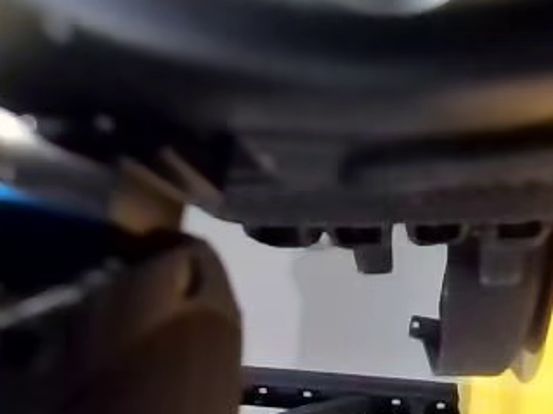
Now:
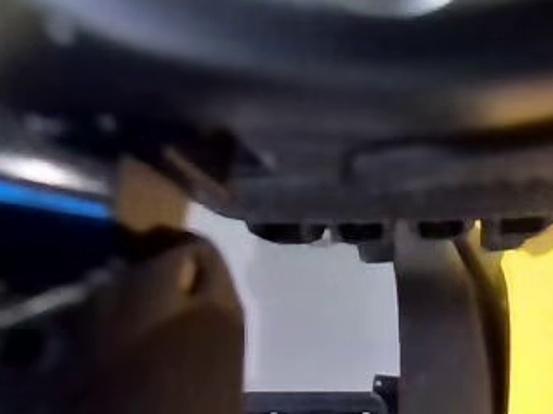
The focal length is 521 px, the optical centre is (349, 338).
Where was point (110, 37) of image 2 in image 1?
on the gripper
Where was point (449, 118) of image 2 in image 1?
on the gripper
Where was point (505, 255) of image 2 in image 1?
hidden
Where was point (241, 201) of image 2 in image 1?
on the gripper
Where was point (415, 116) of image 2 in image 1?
on the gripper
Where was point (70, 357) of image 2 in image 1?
on the gripper
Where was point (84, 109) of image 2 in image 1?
on the gripper
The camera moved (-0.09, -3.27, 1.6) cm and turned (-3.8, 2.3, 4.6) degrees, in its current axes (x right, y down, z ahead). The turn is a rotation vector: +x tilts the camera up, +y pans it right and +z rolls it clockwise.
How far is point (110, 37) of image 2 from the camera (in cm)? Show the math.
Match in image 1: it moves with the camera, so can't triangulate
Depth by eye ≈ 4.8 cm
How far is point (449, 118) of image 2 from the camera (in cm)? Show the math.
Match in image 1: it moves with the camera, so can't triangulate
Depth by eye ≈ 5.2 cm
